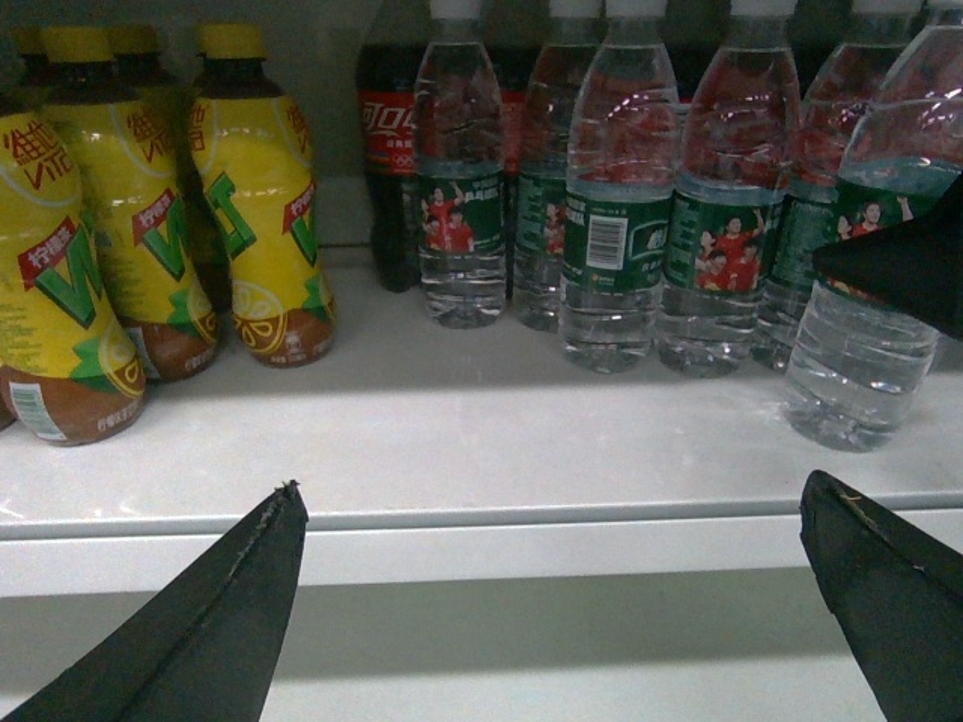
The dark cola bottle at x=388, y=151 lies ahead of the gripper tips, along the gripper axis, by 0.396 m.
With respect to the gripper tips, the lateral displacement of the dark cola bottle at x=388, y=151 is 0.084 m to the left.
